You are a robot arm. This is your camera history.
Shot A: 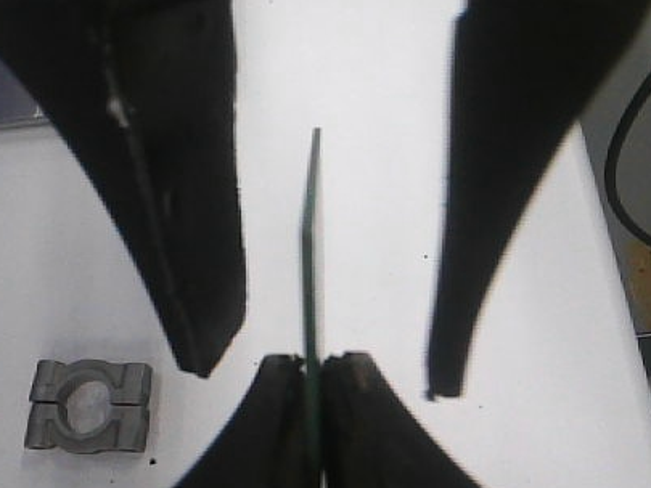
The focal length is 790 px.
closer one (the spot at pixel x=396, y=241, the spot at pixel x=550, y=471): The spot at pixel x=550, y=471.
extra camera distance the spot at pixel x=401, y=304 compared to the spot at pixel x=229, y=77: 22.0 cm.
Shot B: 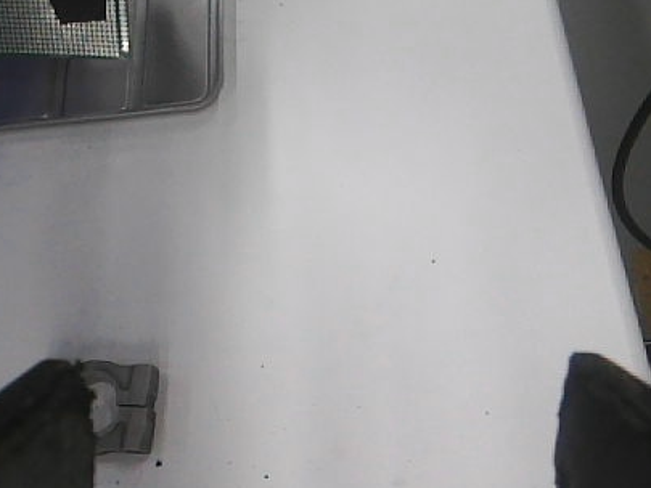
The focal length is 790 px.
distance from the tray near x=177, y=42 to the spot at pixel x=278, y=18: 5.7 cm.
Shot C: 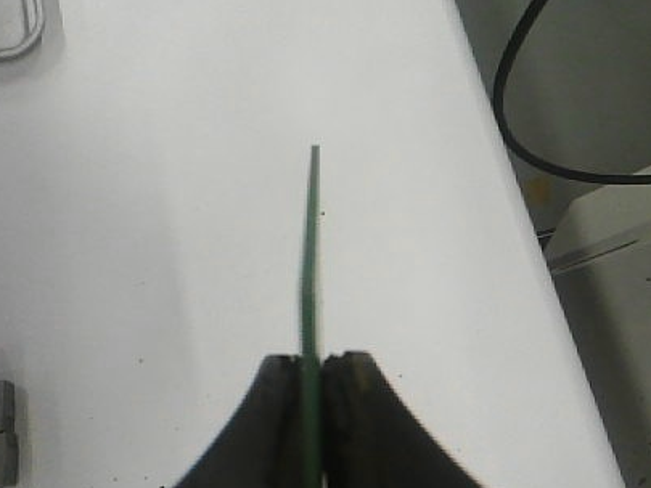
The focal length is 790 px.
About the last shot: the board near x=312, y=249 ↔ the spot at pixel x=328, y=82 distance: 7.8 cm.
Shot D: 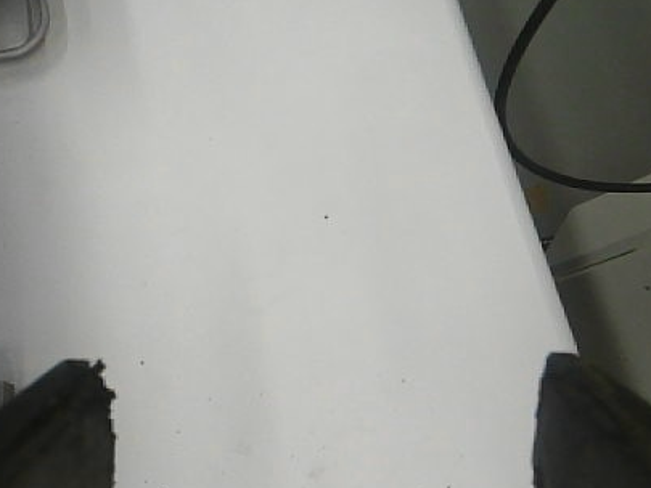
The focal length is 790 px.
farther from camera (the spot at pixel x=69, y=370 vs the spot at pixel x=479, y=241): The spot at pixel x=479, y=241.
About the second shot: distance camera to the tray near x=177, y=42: 43.1 cm.
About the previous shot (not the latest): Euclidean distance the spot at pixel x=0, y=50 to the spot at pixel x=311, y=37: 13.3 cm.
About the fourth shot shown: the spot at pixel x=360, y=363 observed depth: 30.2 cm.
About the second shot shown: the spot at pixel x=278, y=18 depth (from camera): 43.4 cm.
